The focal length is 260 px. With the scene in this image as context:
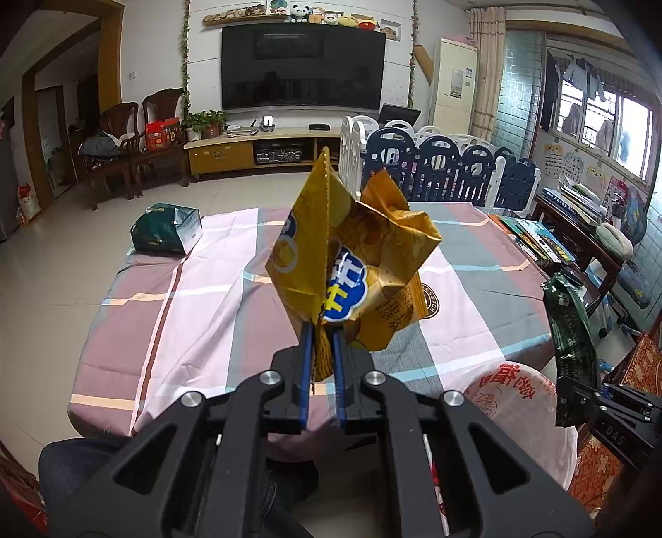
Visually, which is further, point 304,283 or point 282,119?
point 282,119

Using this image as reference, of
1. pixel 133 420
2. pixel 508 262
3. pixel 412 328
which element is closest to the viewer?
pixel 133 420

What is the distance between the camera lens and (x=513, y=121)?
186.9cm

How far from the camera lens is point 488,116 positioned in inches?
80.34

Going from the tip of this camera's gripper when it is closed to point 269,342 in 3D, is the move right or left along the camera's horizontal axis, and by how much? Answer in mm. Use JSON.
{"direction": "left", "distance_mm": 69}

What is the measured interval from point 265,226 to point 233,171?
6.974ft

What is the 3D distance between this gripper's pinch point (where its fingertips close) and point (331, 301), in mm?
24

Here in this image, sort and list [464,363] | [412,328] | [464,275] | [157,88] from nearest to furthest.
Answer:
1. [464,363]
2. [412,328]
3. [464,275]
4. [157,88]

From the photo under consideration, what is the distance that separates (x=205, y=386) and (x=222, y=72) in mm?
2735

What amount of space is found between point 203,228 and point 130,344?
337 millimetres

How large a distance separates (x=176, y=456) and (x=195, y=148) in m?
2.455

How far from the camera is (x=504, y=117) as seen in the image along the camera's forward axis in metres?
1.976

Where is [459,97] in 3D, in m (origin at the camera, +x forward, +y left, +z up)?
(1.956, -1.468, 1.784)

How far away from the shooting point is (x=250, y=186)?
207.0cm

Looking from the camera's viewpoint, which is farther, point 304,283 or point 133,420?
point 133,420

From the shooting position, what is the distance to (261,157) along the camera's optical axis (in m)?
2.176

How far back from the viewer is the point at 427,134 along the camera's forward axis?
2057 millimetres

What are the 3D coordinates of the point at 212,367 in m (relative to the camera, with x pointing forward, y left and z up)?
(0.292, 0.140, -0.132)

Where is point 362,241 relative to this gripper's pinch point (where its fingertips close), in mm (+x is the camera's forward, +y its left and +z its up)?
(0, -22, 47)

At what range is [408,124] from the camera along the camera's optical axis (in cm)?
211.1

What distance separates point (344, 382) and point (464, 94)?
3.020 m

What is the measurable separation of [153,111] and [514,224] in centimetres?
312.9

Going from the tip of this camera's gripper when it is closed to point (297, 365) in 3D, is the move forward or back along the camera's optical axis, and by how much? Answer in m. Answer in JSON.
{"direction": "back", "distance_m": 0.044}

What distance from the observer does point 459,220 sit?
0.659m

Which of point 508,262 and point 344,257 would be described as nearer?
point 344,257

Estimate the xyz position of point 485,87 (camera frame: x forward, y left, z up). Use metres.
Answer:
(1.868, -1.853, 2.007)

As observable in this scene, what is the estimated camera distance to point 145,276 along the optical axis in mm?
421
